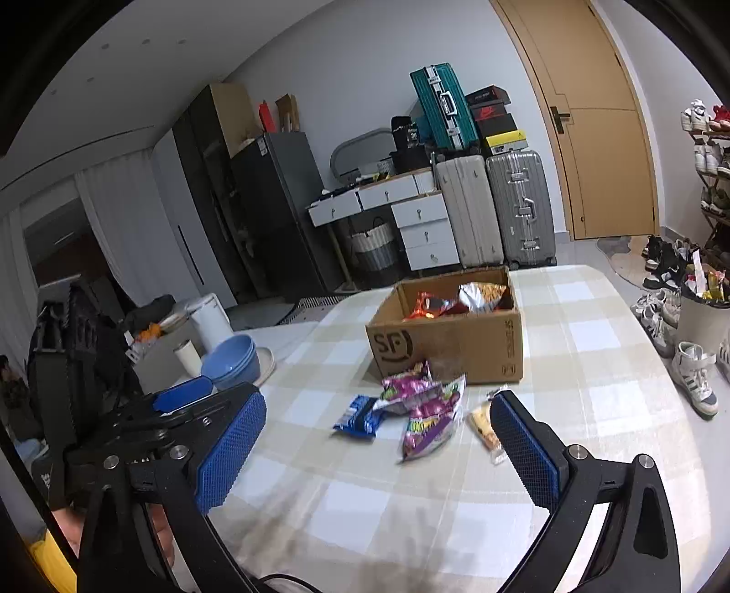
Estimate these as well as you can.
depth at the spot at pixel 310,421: 0.430 m
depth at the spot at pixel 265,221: 2.353 m
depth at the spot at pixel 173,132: 2.147 m
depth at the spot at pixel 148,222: 2.610 m
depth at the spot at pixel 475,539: 0.203 m
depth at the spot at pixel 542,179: 1.430 m
